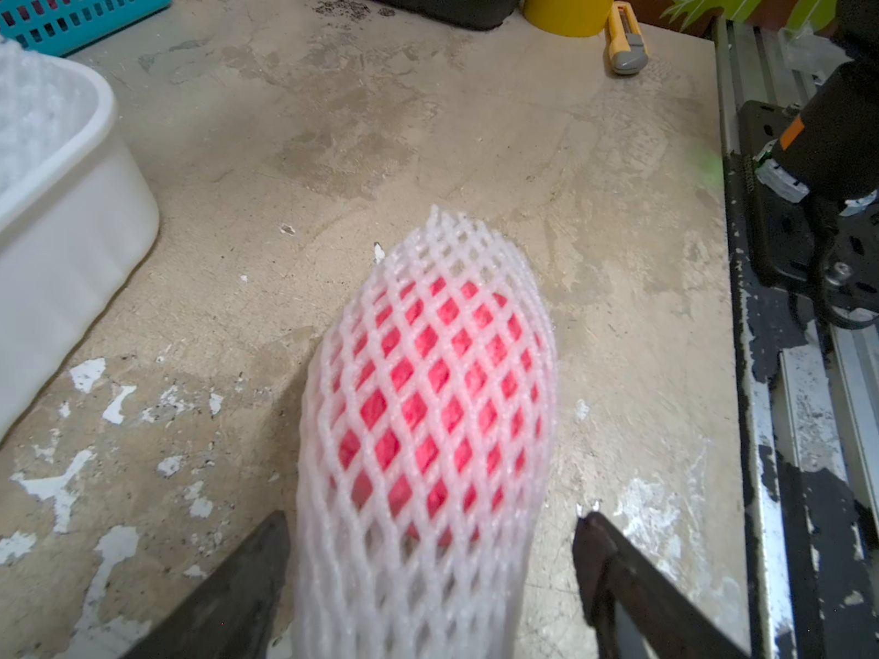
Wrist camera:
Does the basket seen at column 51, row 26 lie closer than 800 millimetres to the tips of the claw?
yes

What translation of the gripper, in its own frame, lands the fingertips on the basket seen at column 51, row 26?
left: 284 millimetres, then up: 150 millimetres, then forward: 276 millimetres

